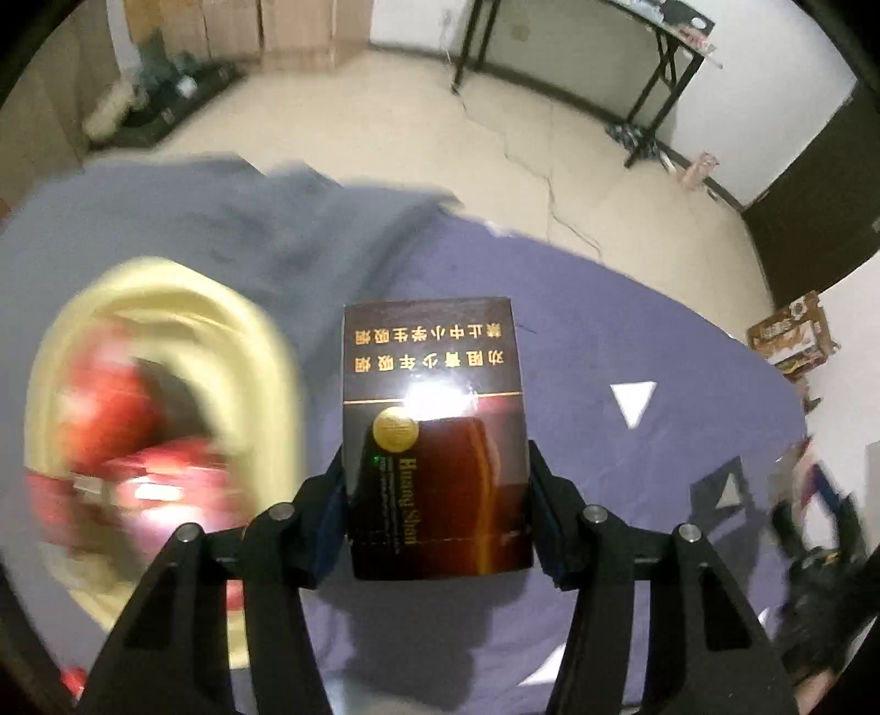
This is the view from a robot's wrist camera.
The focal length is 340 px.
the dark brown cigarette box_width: 5 centimetres
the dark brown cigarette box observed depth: 10 centimetres
